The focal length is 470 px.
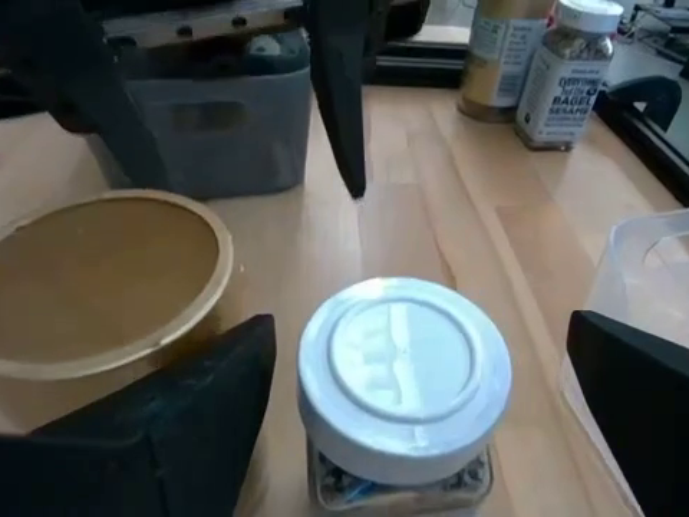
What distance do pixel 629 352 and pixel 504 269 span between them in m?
0.194

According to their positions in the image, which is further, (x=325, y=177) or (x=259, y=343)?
(x=325, y=177)

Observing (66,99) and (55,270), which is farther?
(66,99)

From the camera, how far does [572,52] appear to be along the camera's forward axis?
1.047 feet

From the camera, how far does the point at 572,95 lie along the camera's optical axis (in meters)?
0.340

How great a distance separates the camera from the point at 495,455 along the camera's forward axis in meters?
0.189

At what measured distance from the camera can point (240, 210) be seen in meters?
0.301

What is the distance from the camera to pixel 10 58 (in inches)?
5.84

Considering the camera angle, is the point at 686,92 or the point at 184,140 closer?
the point at 184,140

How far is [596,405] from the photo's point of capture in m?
0.093

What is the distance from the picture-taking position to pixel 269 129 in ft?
0.903

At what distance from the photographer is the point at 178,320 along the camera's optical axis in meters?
0.098

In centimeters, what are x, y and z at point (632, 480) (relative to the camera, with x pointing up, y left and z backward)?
(-4.1, -5.3, -8.2)

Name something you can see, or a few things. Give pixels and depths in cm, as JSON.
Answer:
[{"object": "jar", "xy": [404, 365], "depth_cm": 9.5}]

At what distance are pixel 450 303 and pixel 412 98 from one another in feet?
1.202

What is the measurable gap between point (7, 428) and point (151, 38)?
16.2 centimetres

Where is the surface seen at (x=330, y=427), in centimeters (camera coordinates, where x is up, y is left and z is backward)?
(-3.1, 0.2, -8.6)

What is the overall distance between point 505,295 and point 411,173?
126 millimetres
